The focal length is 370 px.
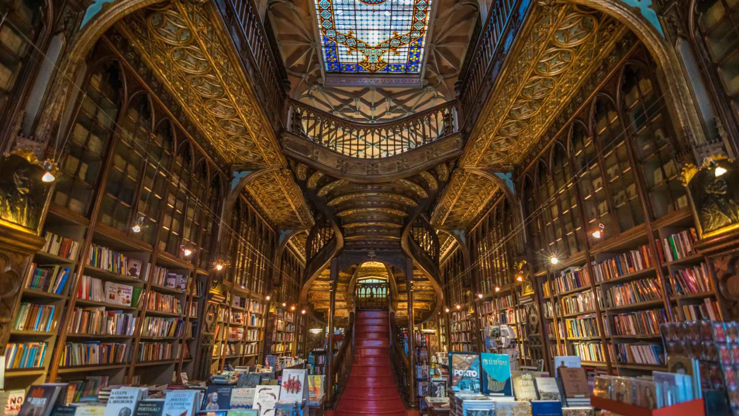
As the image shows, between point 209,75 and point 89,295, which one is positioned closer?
point 89,295

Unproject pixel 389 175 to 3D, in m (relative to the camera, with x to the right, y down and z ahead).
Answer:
(0.35, -0.59, 6.66)

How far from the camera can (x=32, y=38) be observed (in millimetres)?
2988

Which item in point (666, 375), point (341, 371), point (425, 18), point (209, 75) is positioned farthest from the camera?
point (425, 18)

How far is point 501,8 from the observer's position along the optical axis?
4.95 metres

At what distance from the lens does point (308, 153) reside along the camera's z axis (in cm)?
646

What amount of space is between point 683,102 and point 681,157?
0.46 meters

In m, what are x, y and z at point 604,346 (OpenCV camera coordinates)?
(2.75, 1.62, 4.33)

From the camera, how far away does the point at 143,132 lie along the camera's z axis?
4570 millimetres

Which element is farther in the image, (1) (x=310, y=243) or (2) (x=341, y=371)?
(1) (x=310, y=243)

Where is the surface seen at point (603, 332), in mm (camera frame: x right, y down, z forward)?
(2751, 1458, 4348)

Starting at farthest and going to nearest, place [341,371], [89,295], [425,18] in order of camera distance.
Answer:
1. [425,18]
2. [341,371]
3. [89,295]

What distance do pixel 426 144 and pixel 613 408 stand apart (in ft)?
17.4

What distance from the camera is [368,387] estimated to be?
776 cm

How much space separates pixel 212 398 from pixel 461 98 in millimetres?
6021

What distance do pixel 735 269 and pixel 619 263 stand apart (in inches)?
60.1

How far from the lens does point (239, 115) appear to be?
17.3ft

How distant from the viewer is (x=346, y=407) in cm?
707

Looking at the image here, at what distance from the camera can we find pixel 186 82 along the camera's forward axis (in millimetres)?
4668

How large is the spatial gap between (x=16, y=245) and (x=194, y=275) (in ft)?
10.3

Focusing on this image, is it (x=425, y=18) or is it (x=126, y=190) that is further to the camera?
(x=425, y=18)

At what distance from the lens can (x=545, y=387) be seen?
2439mm

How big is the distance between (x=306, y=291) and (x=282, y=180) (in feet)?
12.8
